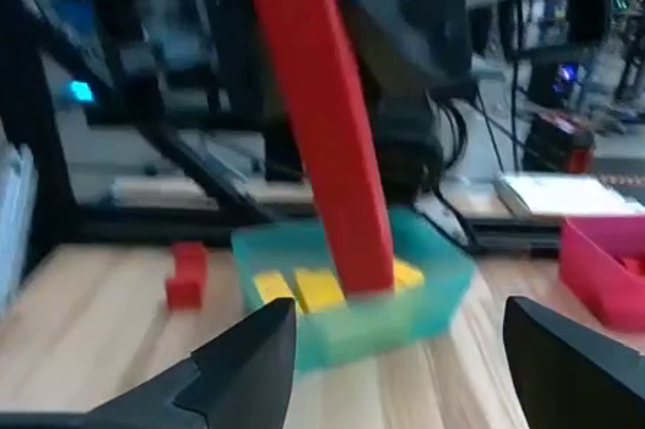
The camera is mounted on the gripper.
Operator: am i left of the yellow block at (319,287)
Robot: no
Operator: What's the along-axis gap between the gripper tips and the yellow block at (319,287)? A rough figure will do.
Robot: 29 cm
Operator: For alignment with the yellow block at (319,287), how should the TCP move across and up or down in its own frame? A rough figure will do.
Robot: 4 cm left / 14 cm down
